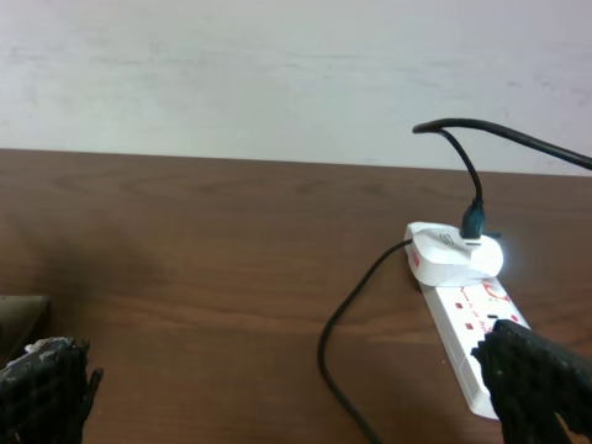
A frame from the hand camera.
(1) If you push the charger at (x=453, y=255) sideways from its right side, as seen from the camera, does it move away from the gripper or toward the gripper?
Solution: toward the gripper
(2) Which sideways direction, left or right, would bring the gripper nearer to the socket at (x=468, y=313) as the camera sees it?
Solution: right
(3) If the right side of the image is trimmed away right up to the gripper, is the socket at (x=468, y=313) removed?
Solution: yes
